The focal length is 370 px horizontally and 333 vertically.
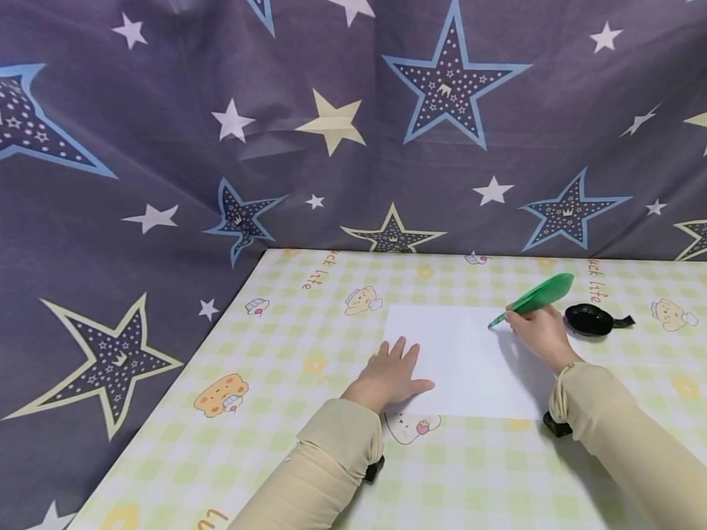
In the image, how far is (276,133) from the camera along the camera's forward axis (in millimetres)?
621

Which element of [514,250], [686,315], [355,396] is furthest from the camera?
[514,250]

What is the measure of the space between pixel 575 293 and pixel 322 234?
1.623 feet

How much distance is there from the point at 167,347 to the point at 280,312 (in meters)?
0.166

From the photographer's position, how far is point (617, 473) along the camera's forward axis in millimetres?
312

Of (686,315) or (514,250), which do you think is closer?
(686,315)

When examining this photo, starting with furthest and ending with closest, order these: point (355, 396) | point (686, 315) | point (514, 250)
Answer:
1. point (514, 250)
2. point (686, 315)
3. point (355, 396)

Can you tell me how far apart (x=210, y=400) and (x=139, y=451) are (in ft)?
0.297

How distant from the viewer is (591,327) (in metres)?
0.527

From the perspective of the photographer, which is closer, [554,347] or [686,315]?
[554,347]

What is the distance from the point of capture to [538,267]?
2.177 feet

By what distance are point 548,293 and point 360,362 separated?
0.288 metres

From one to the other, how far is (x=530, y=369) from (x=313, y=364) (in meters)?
0.314

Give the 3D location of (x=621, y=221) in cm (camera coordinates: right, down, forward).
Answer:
(48.4, -8.9, 60.9)

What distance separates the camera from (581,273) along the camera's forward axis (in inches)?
24.97

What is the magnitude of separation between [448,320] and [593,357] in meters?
0.222

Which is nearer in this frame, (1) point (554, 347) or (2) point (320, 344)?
(1) point (554, 347)

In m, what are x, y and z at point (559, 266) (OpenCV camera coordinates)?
(0.387, 0.004, 0.655)

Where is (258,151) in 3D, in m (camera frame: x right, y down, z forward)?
(-0.146, -0.198, 0.628)

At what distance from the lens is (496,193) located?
1.919ft

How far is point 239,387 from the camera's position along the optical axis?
21.91 inches

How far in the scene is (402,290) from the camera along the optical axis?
2.191 feet

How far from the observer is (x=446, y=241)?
70.4cm
